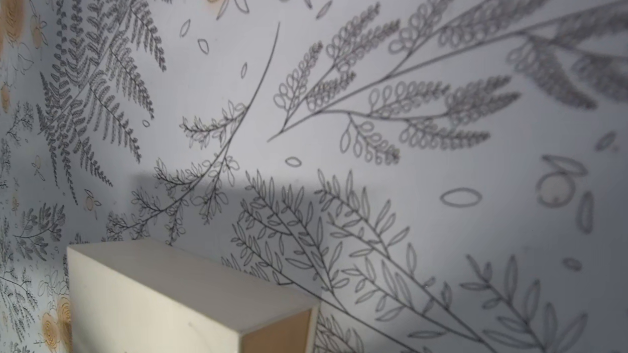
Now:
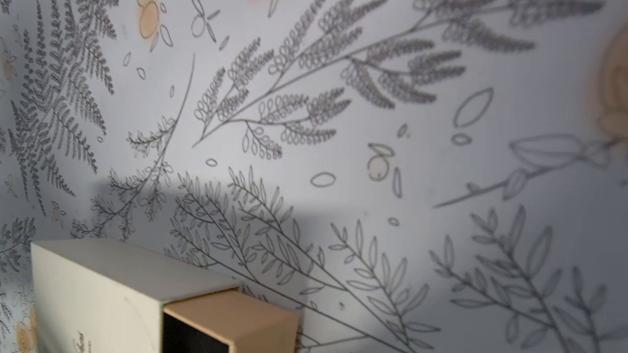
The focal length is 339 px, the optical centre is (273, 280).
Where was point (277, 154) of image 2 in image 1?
[392, 159]
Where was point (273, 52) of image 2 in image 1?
[399, 23]
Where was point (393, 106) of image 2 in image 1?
[594, 106]
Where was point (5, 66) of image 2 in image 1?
[34, 32]
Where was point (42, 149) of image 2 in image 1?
[75, 130]
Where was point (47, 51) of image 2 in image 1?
[84, 17]
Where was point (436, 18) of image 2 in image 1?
out of view
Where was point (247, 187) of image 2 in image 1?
[342, 196]
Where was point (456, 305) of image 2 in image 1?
out of view
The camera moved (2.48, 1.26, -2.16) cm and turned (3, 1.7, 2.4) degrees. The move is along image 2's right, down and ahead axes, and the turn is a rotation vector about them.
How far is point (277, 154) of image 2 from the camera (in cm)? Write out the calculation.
In image 1: (392, 159)
Lens distortion: small, but non-square pixels can throw off triangulation
Depth by eye ≈ 10.8 cm
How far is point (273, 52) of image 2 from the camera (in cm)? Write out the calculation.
In image 1: (399, 23)
Lens distortion: small, but non-square pixels can throw off triangulation
Depth by eye ≈ 10.5 cm
